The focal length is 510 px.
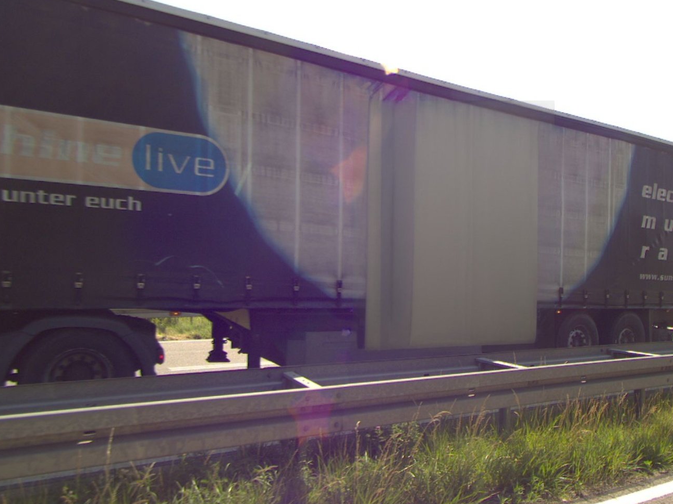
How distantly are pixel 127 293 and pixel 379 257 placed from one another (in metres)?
2.87

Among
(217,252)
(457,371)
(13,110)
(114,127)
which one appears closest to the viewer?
(457,371)

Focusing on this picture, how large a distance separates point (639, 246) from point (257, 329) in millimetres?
6986

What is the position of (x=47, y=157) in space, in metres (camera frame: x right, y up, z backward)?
(-2.54, 0.80, -4.68)

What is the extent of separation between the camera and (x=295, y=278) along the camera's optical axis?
5.74 meters

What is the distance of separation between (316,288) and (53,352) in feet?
8.67

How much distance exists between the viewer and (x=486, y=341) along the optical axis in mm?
7170

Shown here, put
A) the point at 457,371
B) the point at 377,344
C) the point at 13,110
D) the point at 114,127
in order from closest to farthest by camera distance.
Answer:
1. the point at 457,371
2. the point at 13,110
3. the point at 114,127
4. the point at 377,344

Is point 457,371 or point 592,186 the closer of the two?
point 457,371

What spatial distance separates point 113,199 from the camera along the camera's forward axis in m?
4.95

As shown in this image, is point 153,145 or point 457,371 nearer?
point 457,371

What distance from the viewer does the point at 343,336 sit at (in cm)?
655

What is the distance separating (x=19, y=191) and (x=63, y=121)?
70 centimetres

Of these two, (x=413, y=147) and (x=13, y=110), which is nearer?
(x=13, y=110)

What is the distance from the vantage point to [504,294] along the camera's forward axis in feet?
23.8

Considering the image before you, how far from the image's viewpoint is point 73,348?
480cm

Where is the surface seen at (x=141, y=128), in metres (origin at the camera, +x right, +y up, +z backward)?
(-1.87, 1.13, -5.07)

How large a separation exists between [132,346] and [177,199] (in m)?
1.45

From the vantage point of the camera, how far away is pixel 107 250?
4.93 m

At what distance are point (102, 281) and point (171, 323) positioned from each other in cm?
81

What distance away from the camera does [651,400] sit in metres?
5.58

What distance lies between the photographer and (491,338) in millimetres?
7195

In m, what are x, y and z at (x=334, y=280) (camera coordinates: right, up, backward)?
(-0.01, -0.32, -5.96)
